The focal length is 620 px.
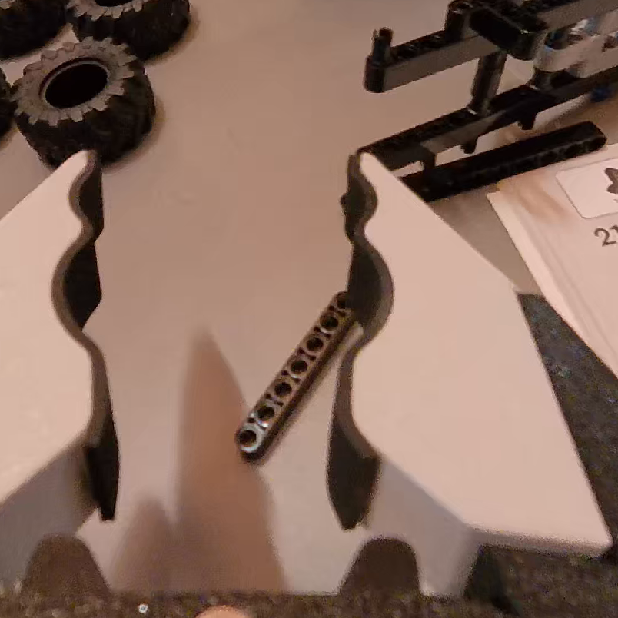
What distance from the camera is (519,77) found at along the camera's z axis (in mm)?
233

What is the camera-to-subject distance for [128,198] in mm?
224

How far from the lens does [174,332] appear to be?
0.196 m

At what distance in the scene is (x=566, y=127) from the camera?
21.1cm

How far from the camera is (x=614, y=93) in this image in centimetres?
22.5

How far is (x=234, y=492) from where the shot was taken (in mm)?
172

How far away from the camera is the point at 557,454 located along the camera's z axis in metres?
0.077

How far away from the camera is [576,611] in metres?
0.065
